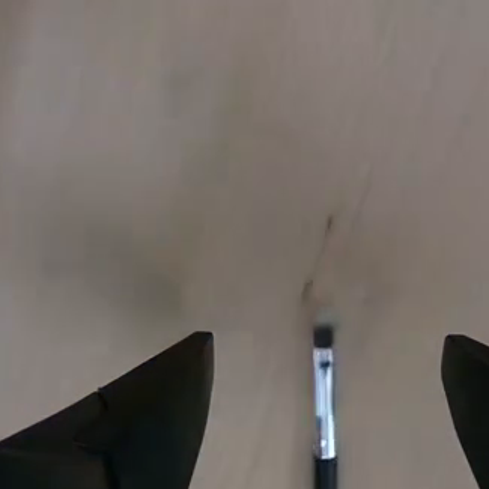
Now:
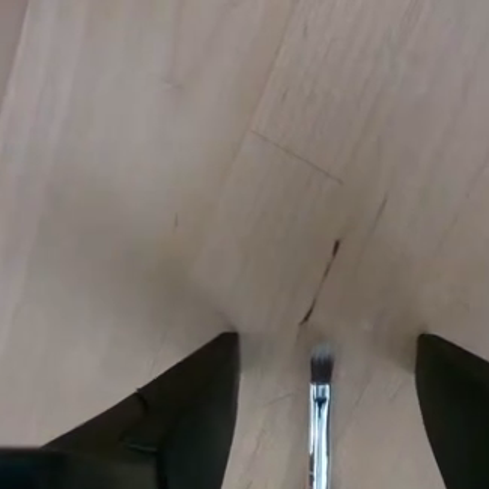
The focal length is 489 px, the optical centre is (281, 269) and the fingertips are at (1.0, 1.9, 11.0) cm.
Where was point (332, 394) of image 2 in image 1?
[335, 357]
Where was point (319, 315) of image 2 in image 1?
[319, 284]
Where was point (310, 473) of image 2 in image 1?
[318, 433]
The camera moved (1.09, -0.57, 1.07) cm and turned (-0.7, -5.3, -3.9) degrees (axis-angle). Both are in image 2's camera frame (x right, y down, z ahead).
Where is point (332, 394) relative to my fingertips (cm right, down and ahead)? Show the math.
In image 1: (335, 357)
Lens distortion: small
With the camera's turn undone = (335, 357) rotated by (0.7, 5.3, 3.9) degrees = (375, 357)
Disparity in x = 375 - 332 = 43 px
Pixels from centre = 375 - 281 = 94 px
Depth = (focal length · move right - pixels from centre · move ahead) / disparity = (489 · 1.09 - 94 · 1.07) / 43 = (533.01 - 100.58) / 43 = 432.43 / 43 = 10.1 cm
Right of the camera = (x - centre x) · depth / focal length = (332 - 281) · 10.1 / 489 = 1.1 cm
Down from the camera = (y - centre y) · depth / focal length = (394 - 269) · 10.1 / 489 = 2.6 cm
Offset = (right, down, depth) - fingertips = (1.1, 2.6, 10.1) - (1.0, 1.9, 11.0) = (0.1, 0.7, -0.9) cm
Would the fingertips close on that exact spot? yes
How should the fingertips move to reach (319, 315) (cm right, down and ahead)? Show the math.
In image 1: (319, 284)
Lens distortion: small
With the camera's turn undone = (319, 284) rotated by (0.7, 5.3, 3.9) degrees = (364, 282)
Disparity in x = 364 - 319 = 45 px
Pixels from centre = 364 - 281 = 83 px
Depth = (focal length · move right - pixels from centre · move ahead) / disparity = (489 · 1.09 - 83 · 1.07) / 45 = (533.01 - 88.81) / 45 = 444.2 / 45 = 9.9 cm
Right of the camera = (x - centre x) · depth / focal length = (319 - 281) · 9.9 / 489 = 0.8 cm
Down from the camera = (y - centre y) · depth / focal length = (315 - 269) · 9.9 / 489 = 0.9 cm
Offset = (right, down, depth) - fingertips = (0.8, 0.9, 9.9) - (1.0, 1.9, 11.0) = (-0.2, -1.0, -1.1) cm
Would the fingertips close on that exact spot? maybe
